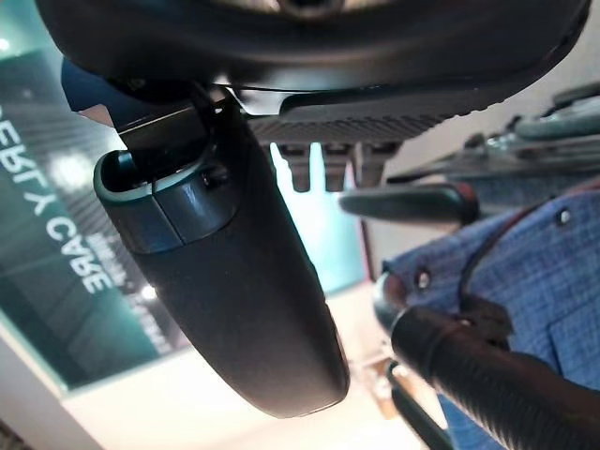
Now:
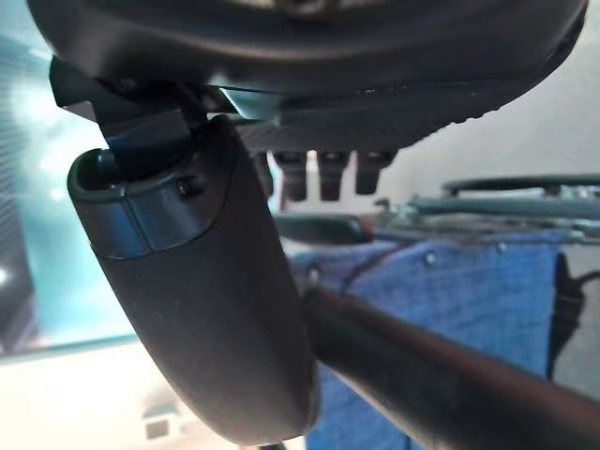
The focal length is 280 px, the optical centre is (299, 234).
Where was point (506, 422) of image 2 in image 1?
out of view
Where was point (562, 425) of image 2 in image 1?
out of view
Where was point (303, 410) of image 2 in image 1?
on the gripper
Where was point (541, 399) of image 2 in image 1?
out of view
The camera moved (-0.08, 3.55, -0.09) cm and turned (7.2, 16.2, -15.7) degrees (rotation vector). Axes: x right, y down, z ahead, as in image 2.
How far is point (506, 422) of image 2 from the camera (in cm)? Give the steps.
Match in image 1: out of view, so can't triangulate
Depth ≈ 6.7 cm
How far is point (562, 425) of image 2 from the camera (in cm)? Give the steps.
Match in image 1: out of view, so can't triangulate
Depth ≈ 6.4 cm
